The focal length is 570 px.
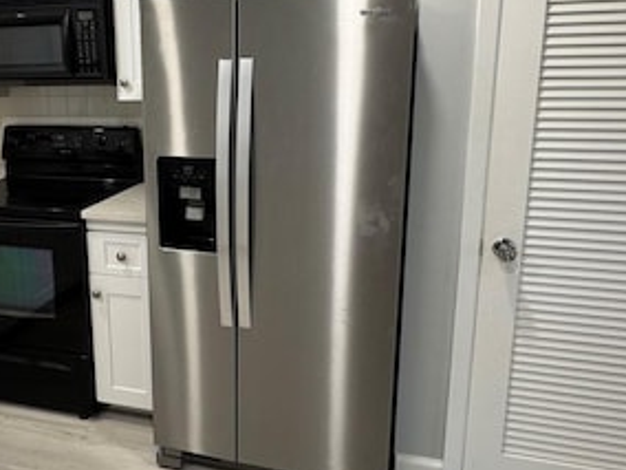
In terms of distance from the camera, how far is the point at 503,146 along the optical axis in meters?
1.89

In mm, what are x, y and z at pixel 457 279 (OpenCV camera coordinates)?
(450, 130, 2034)

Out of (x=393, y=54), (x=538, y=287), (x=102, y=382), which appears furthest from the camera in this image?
(x=102, y=382)

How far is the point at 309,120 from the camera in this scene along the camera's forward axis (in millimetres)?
1769

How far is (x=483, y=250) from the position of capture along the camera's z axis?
1988mm

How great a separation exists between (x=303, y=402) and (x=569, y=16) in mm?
1463

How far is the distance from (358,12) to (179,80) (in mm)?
592

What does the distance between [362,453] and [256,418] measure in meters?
0.37

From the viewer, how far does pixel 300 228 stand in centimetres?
187

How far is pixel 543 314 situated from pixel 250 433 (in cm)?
106

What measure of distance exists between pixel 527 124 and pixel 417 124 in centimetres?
32

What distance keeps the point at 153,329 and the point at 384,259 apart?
0.87 meters

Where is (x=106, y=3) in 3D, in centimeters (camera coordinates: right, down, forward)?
(-90, -101, 227)

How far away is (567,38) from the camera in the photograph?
1784mm

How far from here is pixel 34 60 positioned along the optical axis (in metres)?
2.32

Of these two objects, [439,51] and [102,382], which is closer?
[439,51]

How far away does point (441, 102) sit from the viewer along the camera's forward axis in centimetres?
189

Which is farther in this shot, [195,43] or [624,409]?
[624,409]

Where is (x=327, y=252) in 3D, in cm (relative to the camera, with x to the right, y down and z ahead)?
(3, 5, 188)

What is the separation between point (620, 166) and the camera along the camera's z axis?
188cm

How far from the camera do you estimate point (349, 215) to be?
184 cm

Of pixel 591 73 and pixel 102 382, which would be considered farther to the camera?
pixel 102 382

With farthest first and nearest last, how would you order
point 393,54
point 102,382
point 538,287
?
1. point 102,382
2. point 538,287
3. point 393,54
